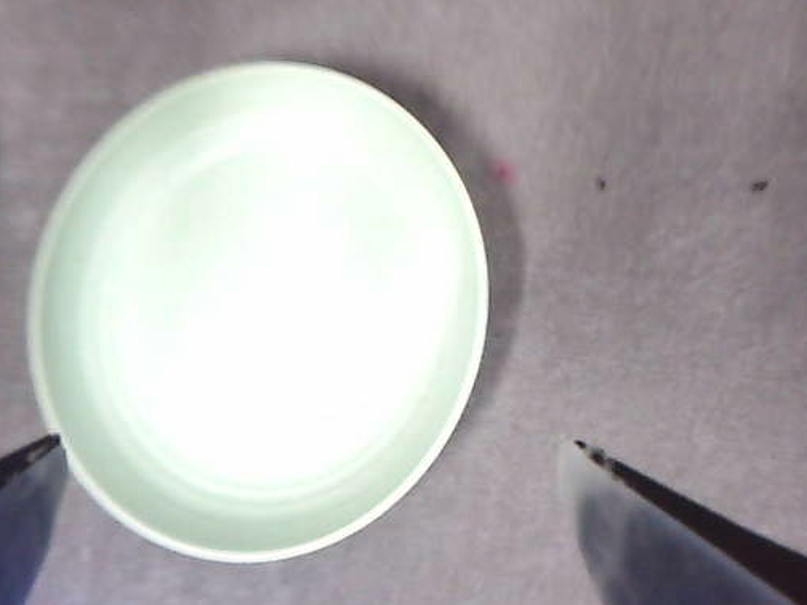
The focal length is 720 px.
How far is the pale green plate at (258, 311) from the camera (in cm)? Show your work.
Actual size: about 20.0 cm
Edges: (146, 535), (370, 86)
Apparent size = sqrt((370 - 146)^2 + (535 - 86)^2) = 502 px
Depth = focal length * actual size / apparent size = 720 * 20.0 / 502 = 28.7 cm
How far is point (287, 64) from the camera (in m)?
0.30
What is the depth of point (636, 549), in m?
0.11
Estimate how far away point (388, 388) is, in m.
0.29
